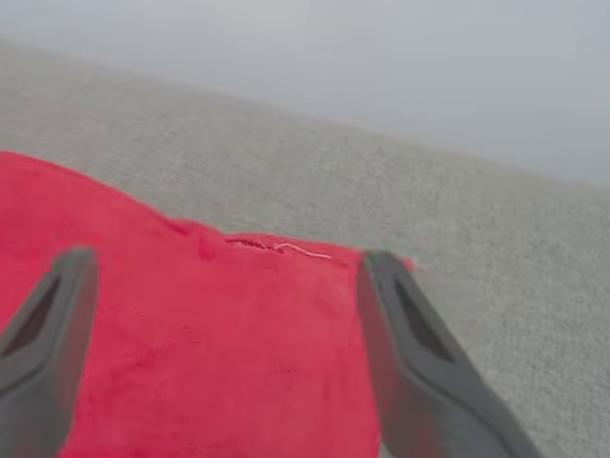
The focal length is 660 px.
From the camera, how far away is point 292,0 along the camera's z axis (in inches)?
19.63

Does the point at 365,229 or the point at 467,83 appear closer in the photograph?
the point at 365,229

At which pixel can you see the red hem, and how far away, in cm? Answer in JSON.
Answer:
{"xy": [247, 423], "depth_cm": 25.0}

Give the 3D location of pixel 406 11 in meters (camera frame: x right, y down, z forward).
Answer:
(0.074, -0.159, 0.484)

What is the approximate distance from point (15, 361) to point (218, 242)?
221mm

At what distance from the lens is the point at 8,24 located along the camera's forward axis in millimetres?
587

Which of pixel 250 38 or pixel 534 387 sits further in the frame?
pixel 250 38

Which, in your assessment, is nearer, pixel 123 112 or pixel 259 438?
pixel 259 438

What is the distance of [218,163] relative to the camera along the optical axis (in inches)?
13.66

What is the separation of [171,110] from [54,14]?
269 mm

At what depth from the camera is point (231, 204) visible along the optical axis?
32.4 cm

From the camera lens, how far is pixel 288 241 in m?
0.308

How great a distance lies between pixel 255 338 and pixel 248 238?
52 mm

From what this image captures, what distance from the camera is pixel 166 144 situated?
354 mm

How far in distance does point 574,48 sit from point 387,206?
22.9cm

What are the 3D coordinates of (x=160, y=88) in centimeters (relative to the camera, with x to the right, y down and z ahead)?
(-8.9, -8.6, 39.8)

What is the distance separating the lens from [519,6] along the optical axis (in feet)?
1.515

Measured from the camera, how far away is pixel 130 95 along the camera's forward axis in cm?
38.5
